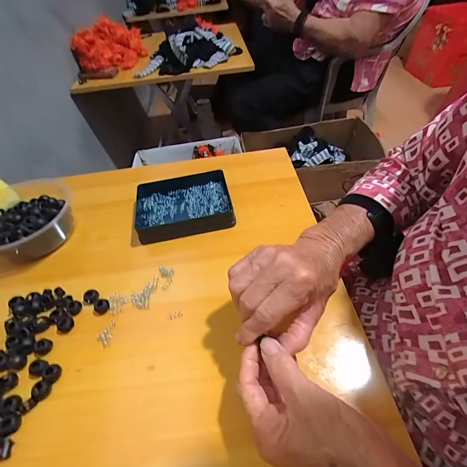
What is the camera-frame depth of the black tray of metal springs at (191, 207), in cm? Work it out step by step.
Edge pixels: (133, 219), (231, 199)
True size parallel to the image plane: about 15.8 cm
Size in pixels = sqrt((231 - 133)^2 + (219 - 199)^2) = 100 px
Focal length: about 270 px
Distance = focal length * true size / size in pixels = 270 * 15.8 / 100 = 42.7 cm
